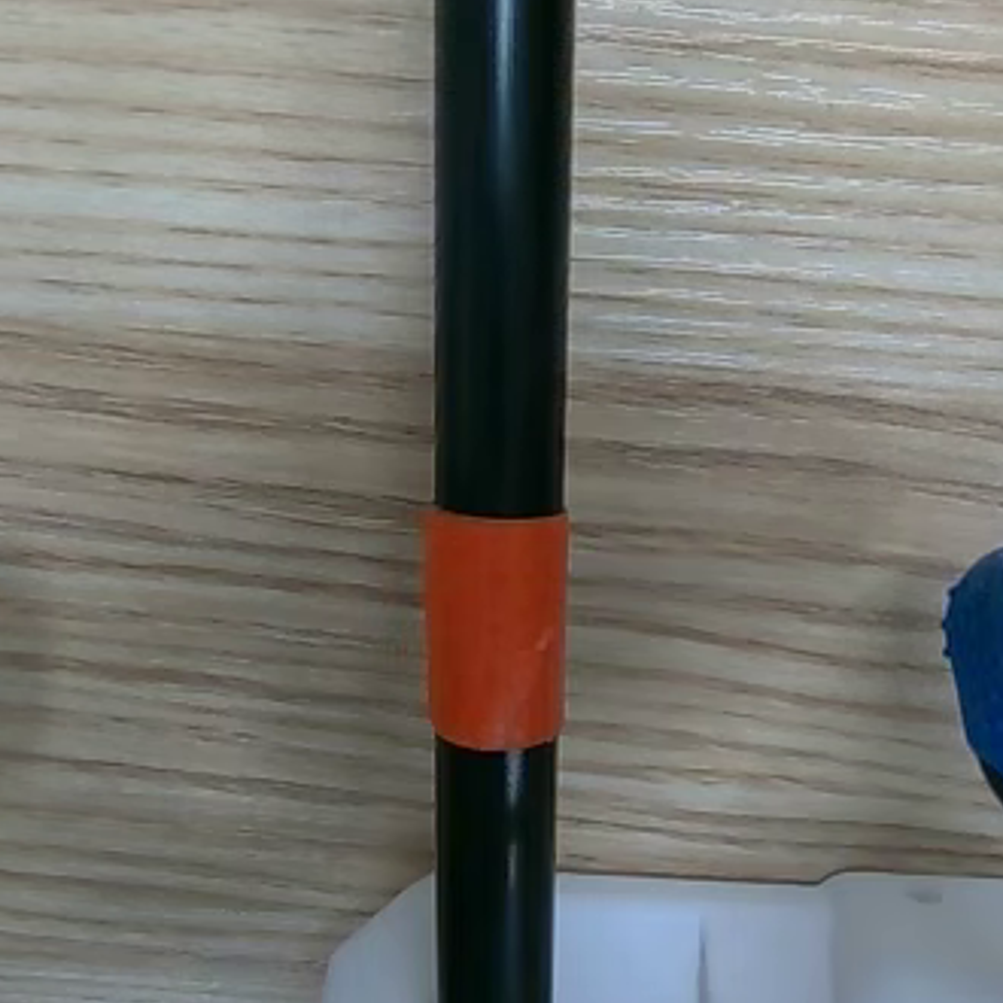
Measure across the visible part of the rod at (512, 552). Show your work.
True size: about 1.0 cm
Edge pixels: (426, 552), (563, 553)
Apparent size = sqrt((563 - 426)^2 + (553 - 552)^2) = 137 px
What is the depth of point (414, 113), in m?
0.118
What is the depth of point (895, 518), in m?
0.132
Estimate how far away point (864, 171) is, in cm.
12.0
